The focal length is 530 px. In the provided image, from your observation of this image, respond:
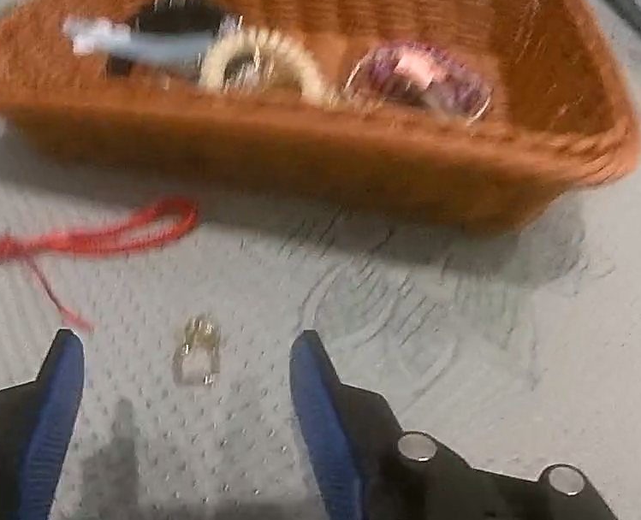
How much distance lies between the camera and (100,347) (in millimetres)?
169

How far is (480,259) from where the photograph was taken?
0.197 meters

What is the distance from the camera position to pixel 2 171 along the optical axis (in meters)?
0.233

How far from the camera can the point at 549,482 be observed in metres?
0.076

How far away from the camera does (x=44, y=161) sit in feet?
0.779

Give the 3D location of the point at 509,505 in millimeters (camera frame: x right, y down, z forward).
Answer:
(33, 40, 77)

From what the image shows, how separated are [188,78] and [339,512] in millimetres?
194

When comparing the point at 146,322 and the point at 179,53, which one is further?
the point at 179,53

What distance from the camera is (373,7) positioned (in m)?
0.283

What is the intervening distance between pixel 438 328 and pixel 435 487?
10.6cm

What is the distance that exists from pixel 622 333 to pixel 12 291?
0.239 meters

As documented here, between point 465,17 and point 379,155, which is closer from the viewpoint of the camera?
point 379,155

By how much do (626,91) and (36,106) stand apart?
0.711ft

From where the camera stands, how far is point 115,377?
0.532 ft

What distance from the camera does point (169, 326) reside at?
0.578 ft

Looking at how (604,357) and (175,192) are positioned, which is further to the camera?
(175,192)

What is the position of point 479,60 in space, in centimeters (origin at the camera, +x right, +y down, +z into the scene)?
(9.5, -10.9, 27.6)

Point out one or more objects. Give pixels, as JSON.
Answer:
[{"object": "brown wicker basket", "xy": [365, 160]}, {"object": "small metal ring", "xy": [198, 361]}, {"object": "cream beaded bracelet", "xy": [262, 66]}, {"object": "red cord", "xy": [99, 241]}, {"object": "purple bracelet", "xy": [420, 79]}]
